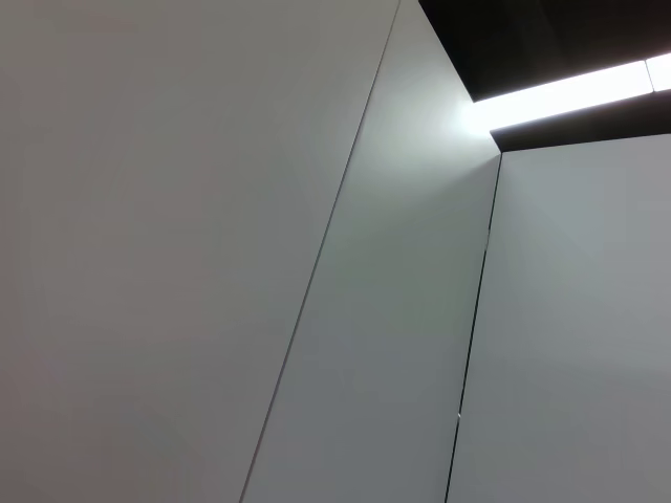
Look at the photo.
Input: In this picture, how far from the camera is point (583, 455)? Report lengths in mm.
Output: 823 millimetres.
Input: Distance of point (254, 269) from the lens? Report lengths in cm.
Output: 59.2 centimetres.
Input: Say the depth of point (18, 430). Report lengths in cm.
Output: 41.0 centimetres.
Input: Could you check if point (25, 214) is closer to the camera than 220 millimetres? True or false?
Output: False.
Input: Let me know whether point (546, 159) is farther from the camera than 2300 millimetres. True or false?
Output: False.
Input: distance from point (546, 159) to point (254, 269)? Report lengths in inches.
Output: 27.8 inches.
